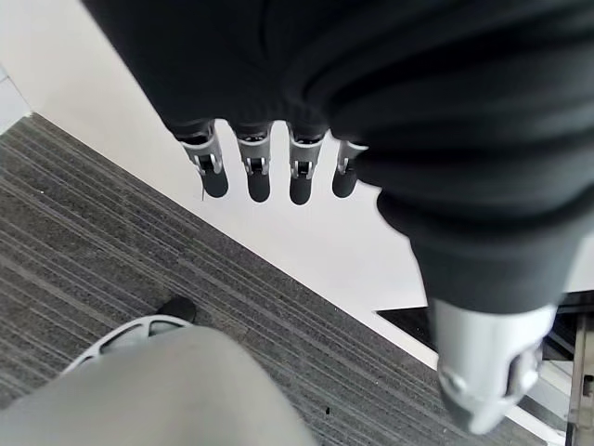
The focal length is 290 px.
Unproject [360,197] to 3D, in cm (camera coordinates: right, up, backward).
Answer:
(5.9, 4.5, -30.9)

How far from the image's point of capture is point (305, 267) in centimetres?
57.9

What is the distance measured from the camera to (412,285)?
419 millimetres

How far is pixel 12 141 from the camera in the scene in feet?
1.904

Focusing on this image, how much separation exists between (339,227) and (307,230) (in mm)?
71

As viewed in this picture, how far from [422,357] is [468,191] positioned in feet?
2.461

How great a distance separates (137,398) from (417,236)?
13.7 centimetres

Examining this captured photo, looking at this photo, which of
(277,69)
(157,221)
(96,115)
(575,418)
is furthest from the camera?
(157,221)

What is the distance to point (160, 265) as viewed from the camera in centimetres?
60.5

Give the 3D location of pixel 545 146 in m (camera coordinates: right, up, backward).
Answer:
(0.035, 0.013, -0.042)

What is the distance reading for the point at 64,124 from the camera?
0.584 metres

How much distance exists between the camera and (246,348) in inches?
24.21

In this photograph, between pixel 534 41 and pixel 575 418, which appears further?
pixel 575 418

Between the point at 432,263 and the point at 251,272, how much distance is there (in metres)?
0.616

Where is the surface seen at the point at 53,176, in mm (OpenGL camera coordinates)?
(-508, 128, -588)

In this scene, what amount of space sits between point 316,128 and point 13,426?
17.5 centimetres

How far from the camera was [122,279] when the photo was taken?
57.9 cm

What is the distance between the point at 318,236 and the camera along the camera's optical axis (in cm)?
43.7

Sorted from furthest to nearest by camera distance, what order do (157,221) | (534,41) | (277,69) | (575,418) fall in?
(157,221) > (575,418) > (277,69) > (534,41)

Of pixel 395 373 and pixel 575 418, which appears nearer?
pixel 575 418

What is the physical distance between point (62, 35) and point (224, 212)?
1.024 ft

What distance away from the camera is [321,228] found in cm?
40.9

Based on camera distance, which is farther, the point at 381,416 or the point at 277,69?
the point at 381,416
